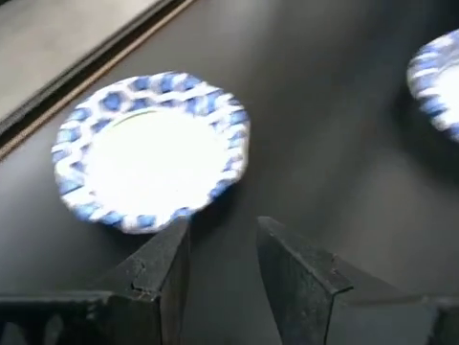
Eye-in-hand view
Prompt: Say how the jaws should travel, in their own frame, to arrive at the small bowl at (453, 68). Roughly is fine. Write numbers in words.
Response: right two hundred eighty-three millimetres / up fifty-one millimetres / forward two hundred seventy-four millimetres

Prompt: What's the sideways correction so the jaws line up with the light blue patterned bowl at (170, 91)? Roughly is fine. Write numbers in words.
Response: left thirty-nine millimetres

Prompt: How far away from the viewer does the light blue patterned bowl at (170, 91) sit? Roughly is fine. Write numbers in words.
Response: three hundred forty-five millimetres

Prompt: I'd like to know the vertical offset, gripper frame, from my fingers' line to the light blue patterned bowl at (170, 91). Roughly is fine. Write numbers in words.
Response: up twenty-five millimetres

